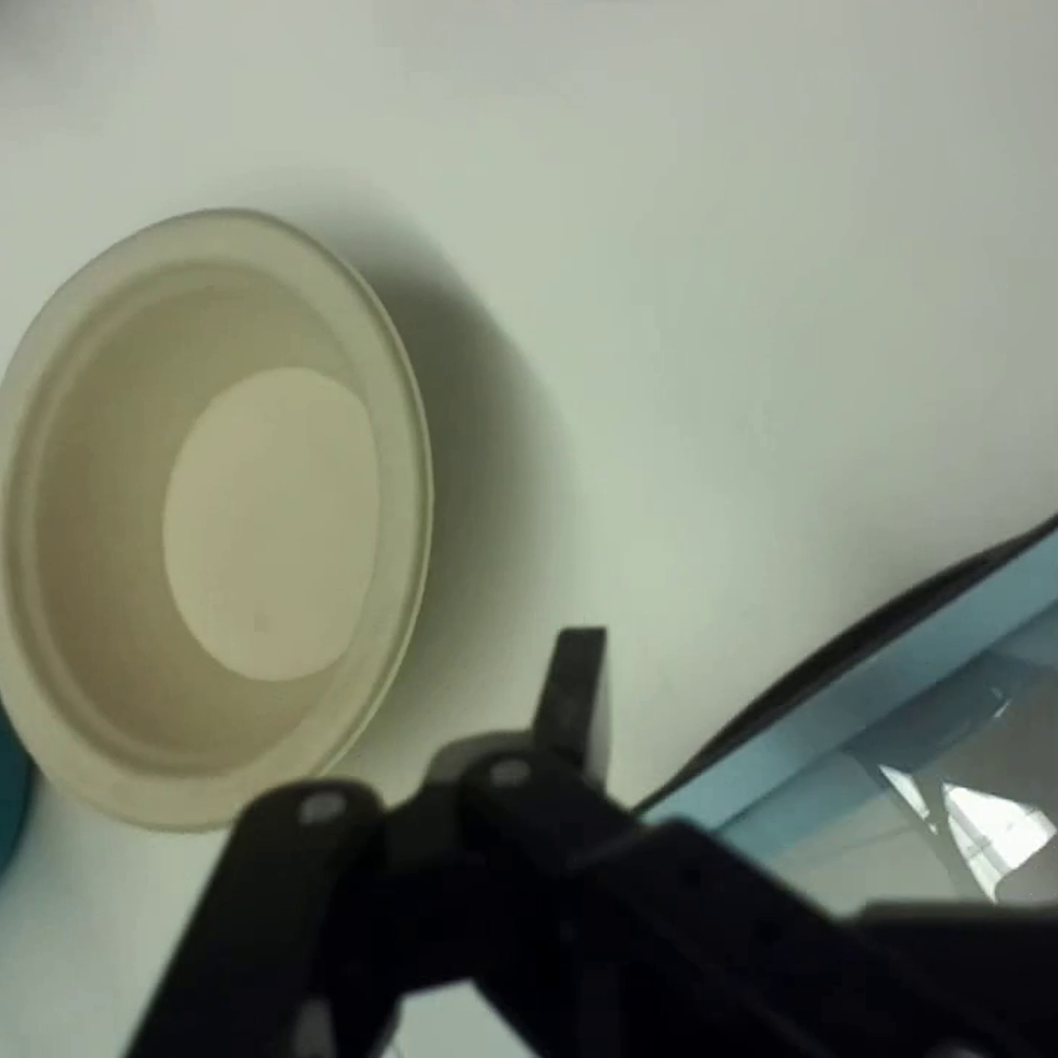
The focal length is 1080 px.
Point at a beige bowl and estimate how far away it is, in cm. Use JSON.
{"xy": [206, 513], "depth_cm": 32.0}
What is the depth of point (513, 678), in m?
0.275
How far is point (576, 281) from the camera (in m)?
0.272
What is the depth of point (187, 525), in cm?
32.3
